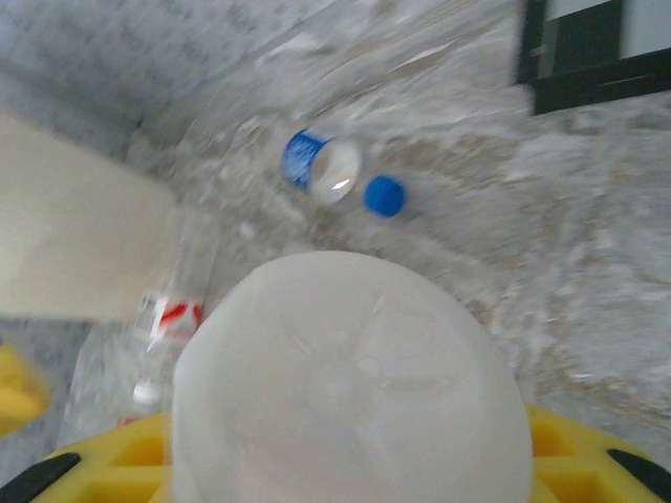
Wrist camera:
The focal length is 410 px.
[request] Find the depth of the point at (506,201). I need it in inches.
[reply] 11.2 in
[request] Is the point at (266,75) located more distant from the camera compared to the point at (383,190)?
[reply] yes
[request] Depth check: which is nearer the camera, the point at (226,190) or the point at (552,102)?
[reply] the point at (552,102)
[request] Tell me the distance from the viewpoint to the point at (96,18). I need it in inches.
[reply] 22.6 in
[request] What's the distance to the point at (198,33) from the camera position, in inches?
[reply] 22.8 in
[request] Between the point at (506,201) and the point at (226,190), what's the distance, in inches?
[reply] 14.1 in
